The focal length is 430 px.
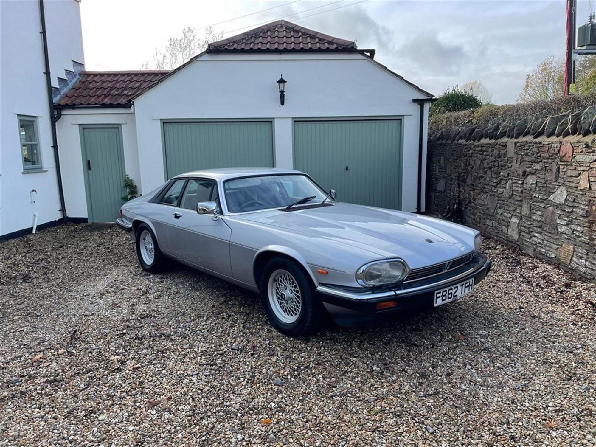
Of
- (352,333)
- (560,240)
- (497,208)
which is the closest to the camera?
(352,333)

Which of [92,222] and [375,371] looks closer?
[375,371]

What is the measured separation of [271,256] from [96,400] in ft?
5.59

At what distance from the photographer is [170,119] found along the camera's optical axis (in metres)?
9.20

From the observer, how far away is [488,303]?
4539 millimetres

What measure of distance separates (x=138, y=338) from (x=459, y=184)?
6.75 meters

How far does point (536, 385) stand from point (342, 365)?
1.38 metres

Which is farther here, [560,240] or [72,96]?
[72,96]

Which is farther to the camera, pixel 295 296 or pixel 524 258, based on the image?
pixel 524 258

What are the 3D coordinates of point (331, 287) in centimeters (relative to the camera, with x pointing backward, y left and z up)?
(-326, -25, -49)

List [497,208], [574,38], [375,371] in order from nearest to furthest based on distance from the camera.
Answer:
[375,371], [497,208], [574,38]

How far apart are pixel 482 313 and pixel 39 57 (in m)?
9.89

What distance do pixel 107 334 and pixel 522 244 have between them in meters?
5.72

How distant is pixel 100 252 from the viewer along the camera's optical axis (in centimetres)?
729

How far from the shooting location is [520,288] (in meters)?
5.01

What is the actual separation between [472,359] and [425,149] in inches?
273

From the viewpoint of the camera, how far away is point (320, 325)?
3.58 m

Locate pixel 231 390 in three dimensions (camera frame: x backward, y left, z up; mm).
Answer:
(-3072, 473, -1195)

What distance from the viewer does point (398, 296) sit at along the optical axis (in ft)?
10.3

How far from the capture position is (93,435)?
103 inches

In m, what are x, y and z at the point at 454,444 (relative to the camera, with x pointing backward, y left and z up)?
(-2.48, -0.90, -1.28)

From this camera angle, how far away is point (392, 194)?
9828 millimetres

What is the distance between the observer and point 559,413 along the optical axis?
8.91 ft
